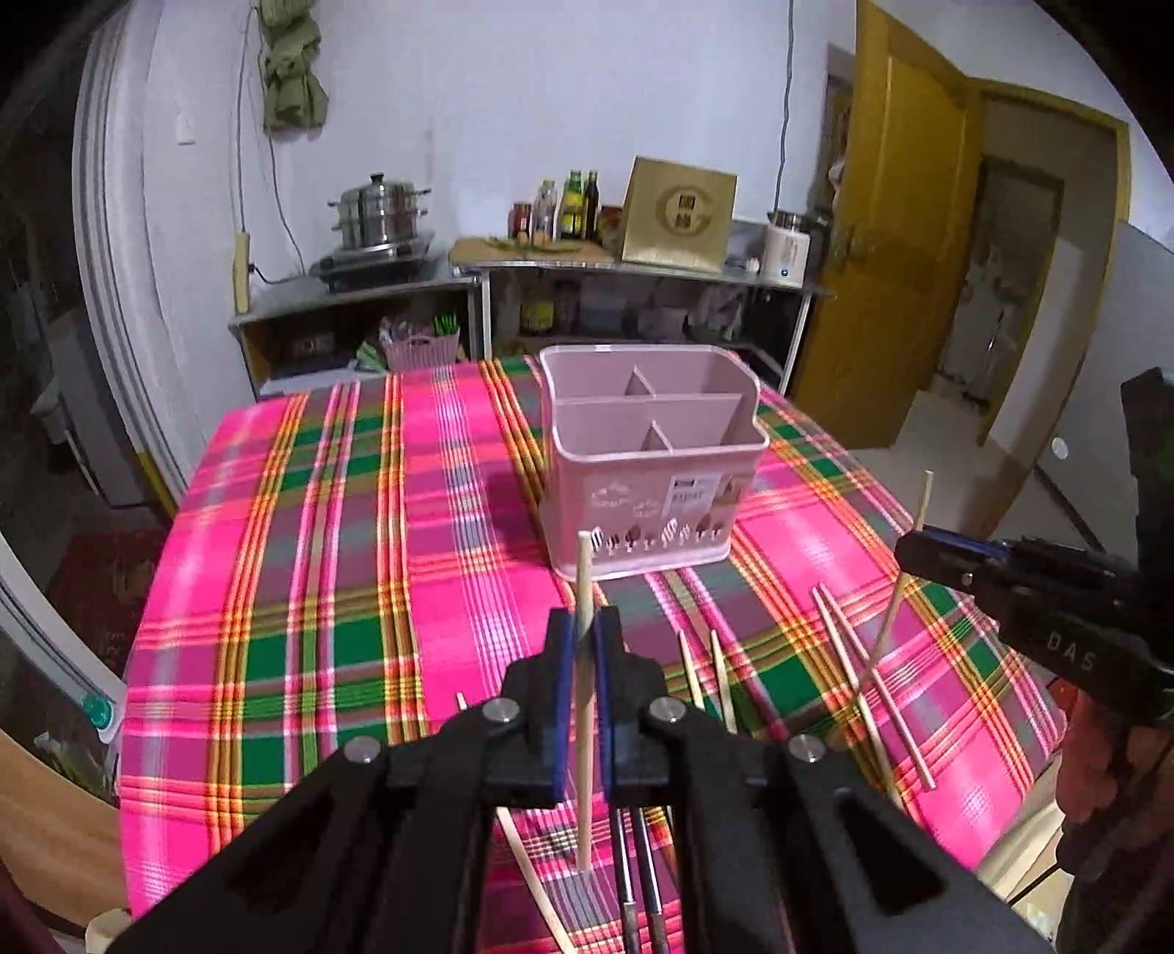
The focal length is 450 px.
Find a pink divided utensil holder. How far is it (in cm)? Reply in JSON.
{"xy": [654, 439], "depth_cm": 30.3}
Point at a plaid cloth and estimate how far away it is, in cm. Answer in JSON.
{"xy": [352, 568], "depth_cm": 31.8}
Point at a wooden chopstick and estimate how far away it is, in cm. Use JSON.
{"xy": [527, 869], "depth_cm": 17.7}
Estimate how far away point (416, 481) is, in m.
0.400
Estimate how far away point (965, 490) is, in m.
1.706
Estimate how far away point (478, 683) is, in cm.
26.1
